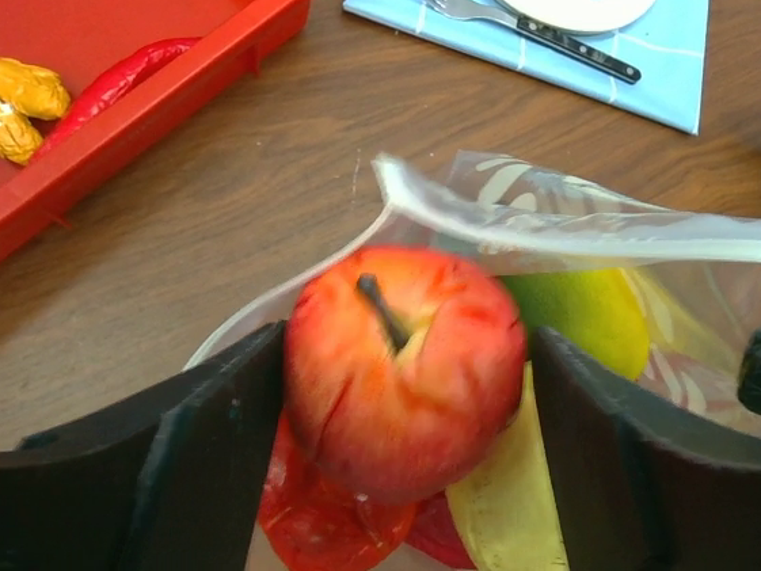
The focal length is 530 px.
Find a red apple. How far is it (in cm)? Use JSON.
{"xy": [407, 339], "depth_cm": 12.1}
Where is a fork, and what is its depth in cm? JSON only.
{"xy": [444, 0], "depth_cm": 40.4}
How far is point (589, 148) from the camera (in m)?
0.42
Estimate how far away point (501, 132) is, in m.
0.40
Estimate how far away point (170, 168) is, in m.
0.33
